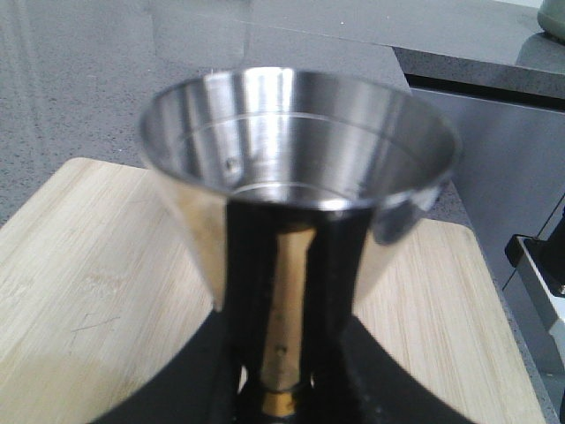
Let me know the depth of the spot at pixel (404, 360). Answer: The spot at pixel (404, 360) sits about 20.8cm away.
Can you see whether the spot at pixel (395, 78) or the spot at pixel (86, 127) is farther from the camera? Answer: The spot at pixel (395, 78) is further away.
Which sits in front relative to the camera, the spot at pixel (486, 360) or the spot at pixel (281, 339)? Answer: Pretty sure it's the spot at pixel (281, 339).
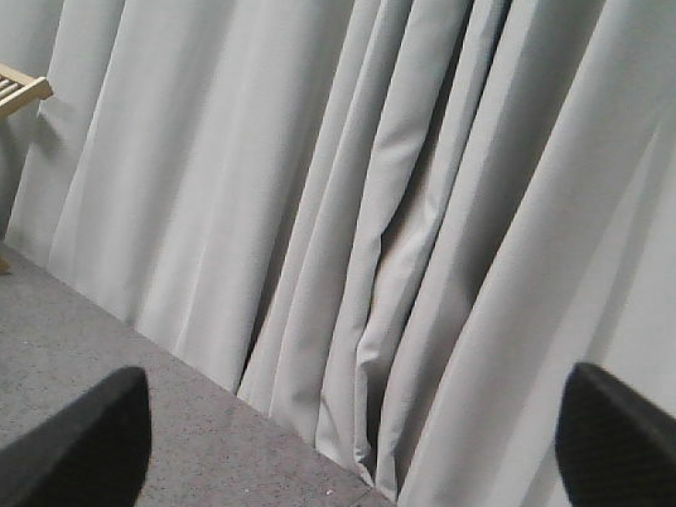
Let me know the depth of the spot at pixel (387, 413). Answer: The spot at pixel (387, 413) sits about 62.5cm away.
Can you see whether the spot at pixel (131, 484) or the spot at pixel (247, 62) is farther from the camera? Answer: The spot at pixel (247, 62) is further away.
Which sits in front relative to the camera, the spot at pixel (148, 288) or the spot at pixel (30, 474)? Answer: Pretty sure it's the spot at pixel (30, 474).
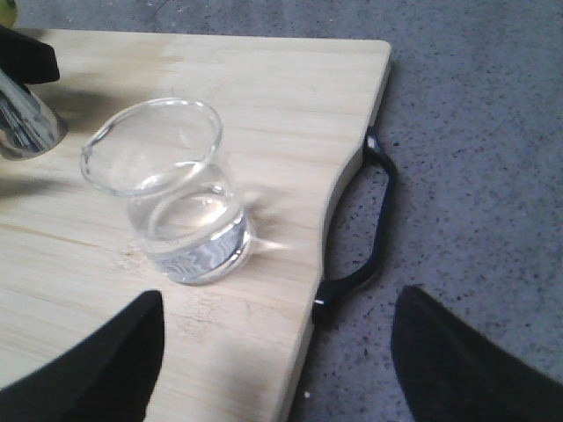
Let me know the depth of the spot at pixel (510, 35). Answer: The spot at pixel (510, 35) sits about 29.5cm away.
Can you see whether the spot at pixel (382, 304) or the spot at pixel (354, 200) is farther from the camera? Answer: The spot at pixel (354, 200) is further away.
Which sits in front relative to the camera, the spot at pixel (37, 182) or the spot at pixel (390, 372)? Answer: Pretty sure it's the spot at pixel (390, 372).
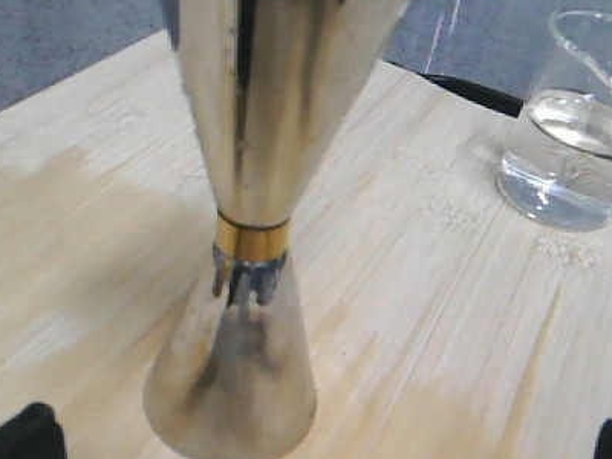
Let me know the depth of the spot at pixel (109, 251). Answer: The spot at pixel (109, 251) sits about 21.9cm away.
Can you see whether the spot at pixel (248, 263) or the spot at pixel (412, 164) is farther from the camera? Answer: The spot at pixel (412, 164) is further away.
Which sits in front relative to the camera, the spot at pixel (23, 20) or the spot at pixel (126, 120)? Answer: Pretty sure it's the spot at pixel (126, 120).
